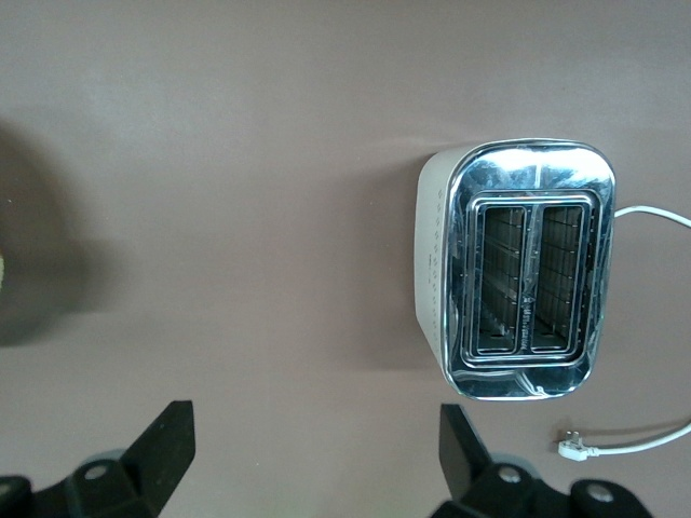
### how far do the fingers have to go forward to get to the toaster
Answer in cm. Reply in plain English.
In the gripper's forward direction, the gap from the tips to the toaster measures 21.7 cm.

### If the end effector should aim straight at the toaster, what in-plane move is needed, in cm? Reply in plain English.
The in-plane displacement between the gripper axis and the toaster amounts to 17.8 cm to the right and 2.6 cm up.

